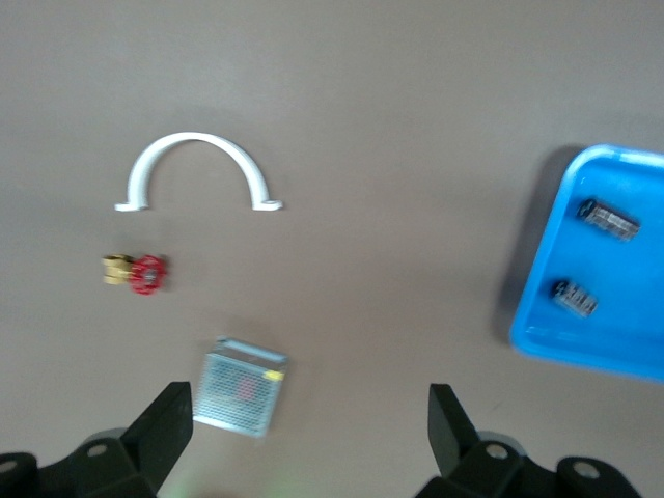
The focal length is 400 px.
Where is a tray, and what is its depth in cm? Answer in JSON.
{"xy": [618, 337], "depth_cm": 52.3}
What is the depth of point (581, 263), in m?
0.50
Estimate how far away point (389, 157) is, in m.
0.48
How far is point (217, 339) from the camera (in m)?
0.56
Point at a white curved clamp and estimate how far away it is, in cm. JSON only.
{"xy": [139, 178], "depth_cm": 48.4}
